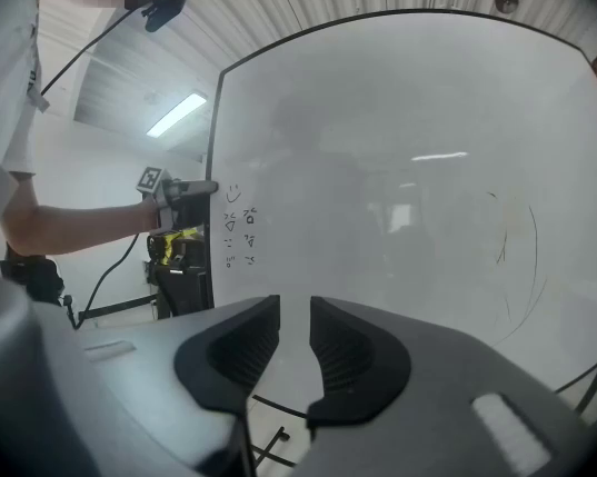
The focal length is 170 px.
<question>Depth to the spot at (218, 277), please. (Unit: metres) No need to be exact. Number only.</question>
<answer>0.36</answer>
<question>Checking: how far is the spot at (256, 214) from my camera right now? (Unit: metres) No need to be exact. Number only.</question>
<answer>0.31</answer>
<question>Camera-to-spot at (181, 202) range? (Unit: metres) No need to be exact. Number only.</question>
<answer>0.34</answer>
<question>Where along the depth axis is the spot at (201, 198), counting from the camera? (Unit: metres) No need to be exact. Number only.</question>
<answer>0.36</answer>
<question>how far between the spot at (256, 214) and the spot at (148, 286)
(Unit: metres) No need to be exact. Number only.</question>
<answer>2.70</answer>
<question>Which of the spot at (268, 260) and the spot at (148, 286) is the camera farther from?</question>
<answer>spot at (148, 286)</answer>
<question>does the camera sit more than 0.1 metres from the spot at (209, 191)
Write 1 for yes and 0 for no.</question>
<answer>1</answer>
<question>I need the actual distance from the spot at (218, 277) to the spot at (181, 202), not the on-screen one. (Unit: metres) No need to be exact. Number only.</question>
<answer>0.19</answer>
